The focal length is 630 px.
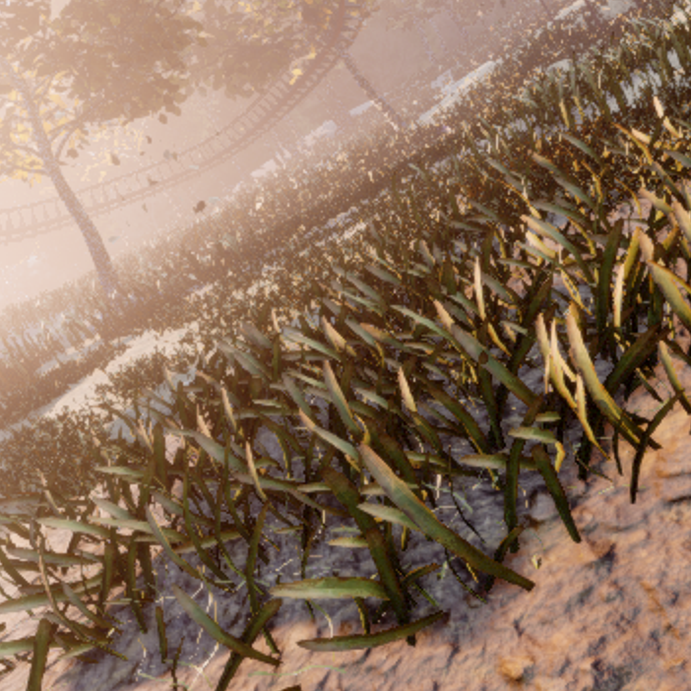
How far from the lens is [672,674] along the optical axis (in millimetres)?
1842

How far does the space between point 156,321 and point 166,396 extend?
277 inches

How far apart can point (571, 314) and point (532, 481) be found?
86 centimetres

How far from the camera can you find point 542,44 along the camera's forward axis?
97.7ft

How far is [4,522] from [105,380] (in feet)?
22.8

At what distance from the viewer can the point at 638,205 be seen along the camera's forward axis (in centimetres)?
538

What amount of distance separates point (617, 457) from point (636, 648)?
91cm

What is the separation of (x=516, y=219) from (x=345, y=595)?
556 centimetres

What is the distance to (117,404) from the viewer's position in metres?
10.7

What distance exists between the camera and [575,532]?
2493 mm

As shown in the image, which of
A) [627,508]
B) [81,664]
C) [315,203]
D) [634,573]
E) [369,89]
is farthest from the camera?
[369,89]

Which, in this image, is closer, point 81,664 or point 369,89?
point 81,664

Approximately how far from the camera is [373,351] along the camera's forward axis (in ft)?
16.9

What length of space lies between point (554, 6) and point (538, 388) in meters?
59.4

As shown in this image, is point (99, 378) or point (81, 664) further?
point (99, 378)

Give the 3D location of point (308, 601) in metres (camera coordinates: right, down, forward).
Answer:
(-0.16, 1.24, 3.11)

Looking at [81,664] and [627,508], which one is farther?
[81,664]

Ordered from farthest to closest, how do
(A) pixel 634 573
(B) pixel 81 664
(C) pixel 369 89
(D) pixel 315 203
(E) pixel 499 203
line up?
1. (C) pixel 369 89
2. (D) pixel 315 203
3. (E) pixel 499 203
4. (B) pixel 81 664
5. (A) pixel 634 573

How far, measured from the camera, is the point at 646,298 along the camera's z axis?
151 inches

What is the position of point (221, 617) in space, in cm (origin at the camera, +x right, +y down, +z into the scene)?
(-65, 149, 359)

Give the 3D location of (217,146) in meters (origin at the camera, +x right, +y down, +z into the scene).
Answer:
(-15.11, -24.49, 79.48)

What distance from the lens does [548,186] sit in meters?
8.23

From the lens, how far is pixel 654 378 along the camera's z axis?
3212mm
